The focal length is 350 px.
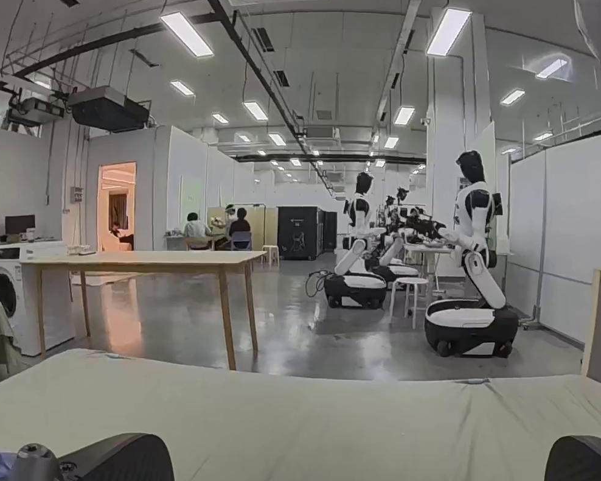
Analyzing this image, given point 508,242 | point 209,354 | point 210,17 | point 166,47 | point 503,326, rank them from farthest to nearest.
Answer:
point 166,47 > point 210,17 > point 508,242 > point 209,354 > point 503,326

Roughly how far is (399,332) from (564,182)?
6.846ft

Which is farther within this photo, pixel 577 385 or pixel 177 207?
pixel 177 207

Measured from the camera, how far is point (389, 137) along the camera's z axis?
7.824 meters

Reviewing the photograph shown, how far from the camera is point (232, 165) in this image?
8.705 meters

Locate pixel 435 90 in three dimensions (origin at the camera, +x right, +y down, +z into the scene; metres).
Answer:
(2.326, -2.776, 5.571)

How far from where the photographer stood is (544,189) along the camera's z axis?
9.159 feet

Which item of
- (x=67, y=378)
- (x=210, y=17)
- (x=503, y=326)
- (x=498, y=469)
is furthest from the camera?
(x=210, y=17)

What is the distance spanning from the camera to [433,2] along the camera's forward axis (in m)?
5.003

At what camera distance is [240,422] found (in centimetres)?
78.6

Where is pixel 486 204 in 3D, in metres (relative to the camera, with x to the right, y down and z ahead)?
(1.275, -0.273, 2.156)

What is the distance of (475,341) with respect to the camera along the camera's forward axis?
216.3 centimetres

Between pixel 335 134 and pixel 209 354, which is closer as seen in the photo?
pixel 209 354

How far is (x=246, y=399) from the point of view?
2.970ft

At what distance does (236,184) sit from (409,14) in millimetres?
5774

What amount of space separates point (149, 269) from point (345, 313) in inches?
94.77

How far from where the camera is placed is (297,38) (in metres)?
6.791

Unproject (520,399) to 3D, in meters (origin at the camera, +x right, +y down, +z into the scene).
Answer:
(0.628, 0.456, 0.785)

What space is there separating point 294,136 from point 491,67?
16.079ft

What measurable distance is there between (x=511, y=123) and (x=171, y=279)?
9027 millimetres

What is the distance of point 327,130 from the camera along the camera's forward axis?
858.0 centimetres

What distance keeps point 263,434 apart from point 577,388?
3.141 feet
